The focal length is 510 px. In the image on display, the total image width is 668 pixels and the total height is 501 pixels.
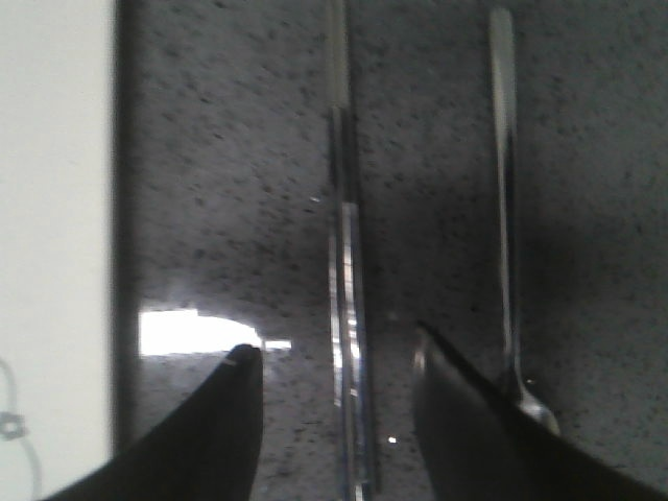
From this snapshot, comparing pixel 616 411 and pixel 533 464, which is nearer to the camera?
pixel 533 464

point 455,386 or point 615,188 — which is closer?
point 455,386

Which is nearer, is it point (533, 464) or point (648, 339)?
point (533, 464)

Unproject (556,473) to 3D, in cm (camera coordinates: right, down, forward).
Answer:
(2.8, 3.0, 6.5)

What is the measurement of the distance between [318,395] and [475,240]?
0.081m

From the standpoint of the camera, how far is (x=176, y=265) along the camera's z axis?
0.611 ft

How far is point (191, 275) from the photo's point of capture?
0.612ft

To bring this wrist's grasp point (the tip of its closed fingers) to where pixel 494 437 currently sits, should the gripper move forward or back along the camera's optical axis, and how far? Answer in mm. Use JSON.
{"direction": "back", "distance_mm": 42}

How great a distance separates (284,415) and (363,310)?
0.049m

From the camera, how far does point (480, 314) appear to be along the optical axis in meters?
0.190

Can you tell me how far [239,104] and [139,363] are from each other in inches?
3.94

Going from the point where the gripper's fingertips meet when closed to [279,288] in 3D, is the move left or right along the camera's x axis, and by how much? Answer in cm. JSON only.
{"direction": "left", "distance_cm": 2.2}

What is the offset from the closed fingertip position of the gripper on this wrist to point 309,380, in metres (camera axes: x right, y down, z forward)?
(-0.011, 0.020, 0.073)

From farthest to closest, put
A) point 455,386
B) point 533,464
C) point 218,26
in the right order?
point 218,26, point 455,386, point 533,464

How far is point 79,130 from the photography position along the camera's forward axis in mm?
181

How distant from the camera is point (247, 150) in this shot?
18.5 cm

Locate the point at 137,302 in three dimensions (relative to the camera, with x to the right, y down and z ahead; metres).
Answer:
(-0.070, 0.023, 0.186)

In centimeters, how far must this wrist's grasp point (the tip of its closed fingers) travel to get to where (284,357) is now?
7.6

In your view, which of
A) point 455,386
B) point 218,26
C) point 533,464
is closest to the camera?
point 533,464

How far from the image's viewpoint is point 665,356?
0.193 meters

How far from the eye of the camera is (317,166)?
0.186 metres

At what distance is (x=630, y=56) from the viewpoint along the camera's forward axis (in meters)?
0.187

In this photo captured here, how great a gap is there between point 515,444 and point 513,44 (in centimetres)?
15.4

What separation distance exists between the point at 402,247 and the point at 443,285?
20 mm

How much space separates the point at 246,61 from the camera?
0.602 feet

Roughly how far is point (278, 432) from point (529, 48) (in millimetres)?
167

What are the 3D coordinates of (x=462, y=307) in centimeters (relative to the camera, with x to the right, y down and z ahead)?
(4.9, 2.5, 19.0)
